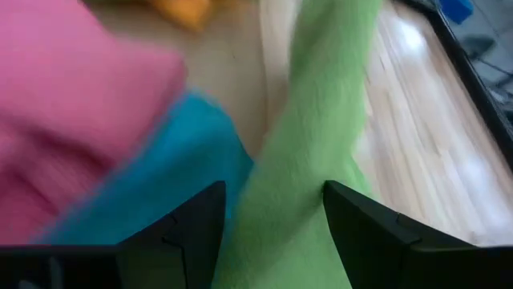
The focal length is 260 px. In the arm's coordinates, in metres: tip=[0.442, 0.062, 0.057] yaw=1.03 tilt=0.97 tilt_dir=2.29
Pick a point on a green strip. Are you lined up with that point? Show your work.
Green strip: at (309, 152)
Spot straight below the gripper: (279, 191)
Gap right in the image ≈ 0.006 m
Gap up in the image ≈ 0.012 m
Image right, in the arm's axes = (cos(yaw), sin(yaw)) = (cos(1.03), sin(1.03)) = (0.515, 0.857)
Image up, in the arm's axes = (-sin(yaw), cos(yaw)) = (-0.857, 0.515)
Move = gap right × image right + gap up × image up = 0.006 × (0.515, 0.857) + 0.012 × (-0.857, 0.515) = (-0.007, 0.011) m
New position = tip + move = (0.442, 0.062) + (-0.007, 0.011) = (0.435, 0.073) m
Distance to move = √((-0.007)² + 0.011²) = 0.013 m
Lined up (within 0.02 m)? 0.013 < 0.02, so yes
